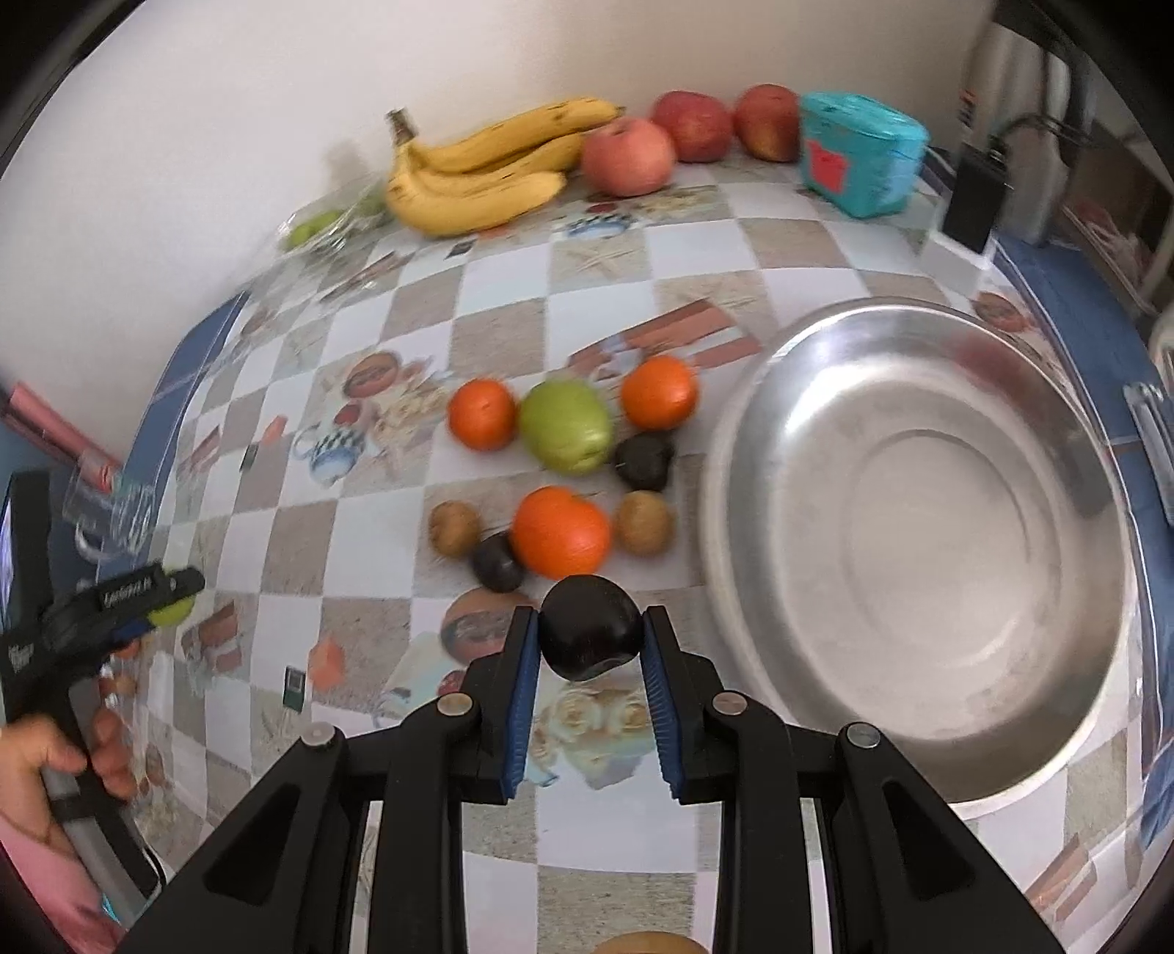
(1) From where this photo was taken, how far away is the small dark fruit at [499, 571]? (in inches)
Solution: Approx. 7.1 inches.
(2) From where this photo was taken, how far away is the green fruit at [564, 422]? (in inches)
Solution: Approx. 7.3 inches.
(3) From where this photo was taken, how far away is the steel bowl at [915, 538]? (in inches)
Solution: Approx. 6.3 inches.
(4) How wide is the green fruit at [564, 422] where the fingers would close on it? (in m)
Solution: Approx. 0.041 meters.
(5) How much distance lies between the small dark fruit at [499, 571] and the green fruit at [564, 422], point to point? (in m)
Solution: Approx. 0.067 meters.
